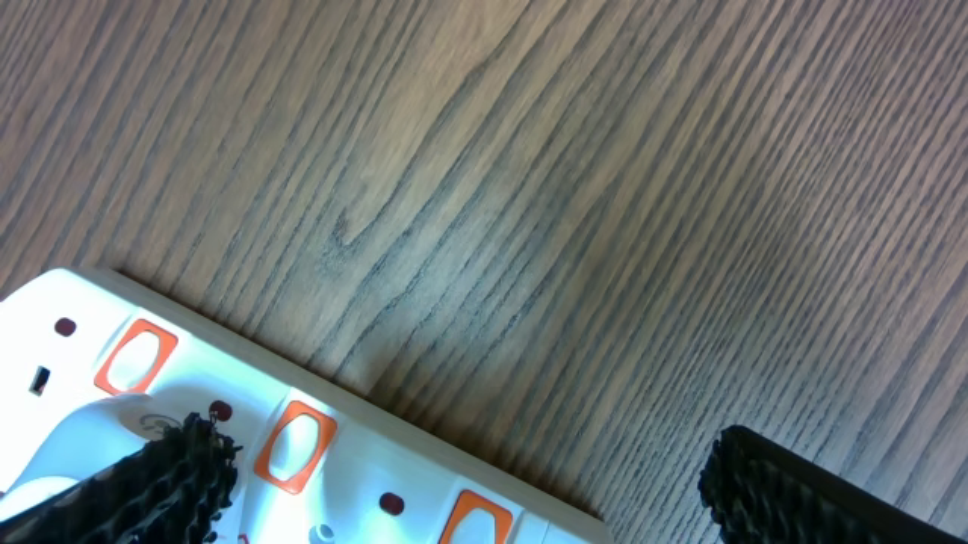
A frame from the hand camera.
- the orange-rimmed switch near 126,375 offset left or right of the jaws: left by 103 mm
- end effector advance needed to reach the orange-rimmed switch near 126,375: 44 mm
